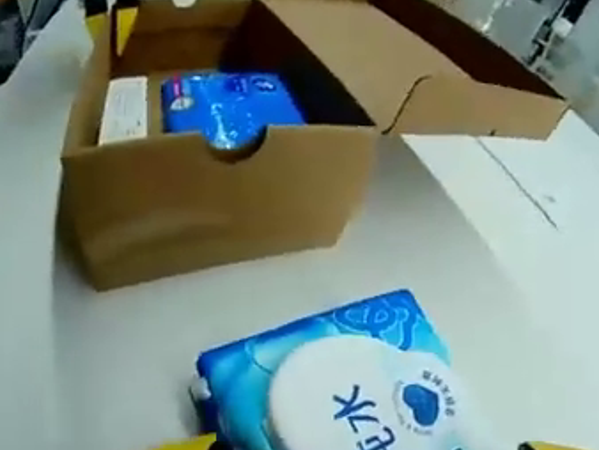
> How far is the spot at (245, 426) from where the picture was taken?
11.1 cm
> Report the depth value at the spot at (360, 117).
19.7 cm
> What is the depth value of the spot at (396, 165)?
33.8 cm
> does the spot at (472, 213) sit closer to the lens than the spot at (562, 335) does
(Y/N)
N
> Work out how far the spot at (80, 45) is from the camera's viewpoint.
43.1 cm
